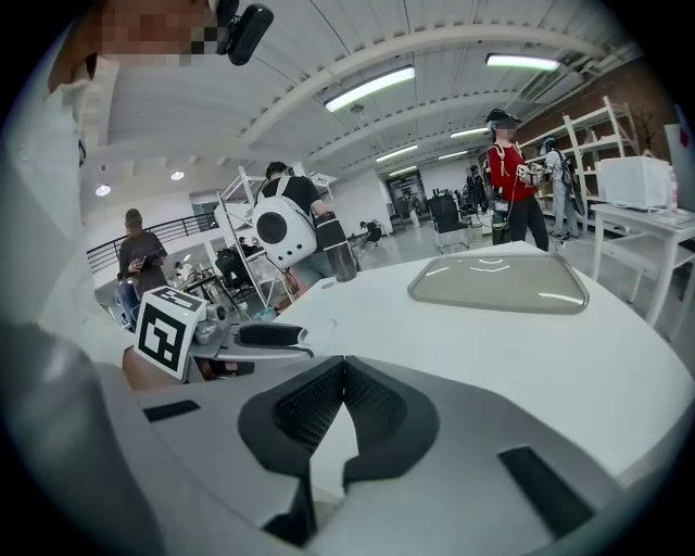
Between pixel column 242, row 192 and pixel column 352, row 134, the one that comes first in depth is pixel column 242, row 192.
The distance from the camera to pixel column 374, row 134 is 304 cm.
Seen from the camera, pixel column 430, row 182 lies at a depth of 500 cm.
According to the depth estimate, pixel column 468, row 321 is 23 cm from the camera.
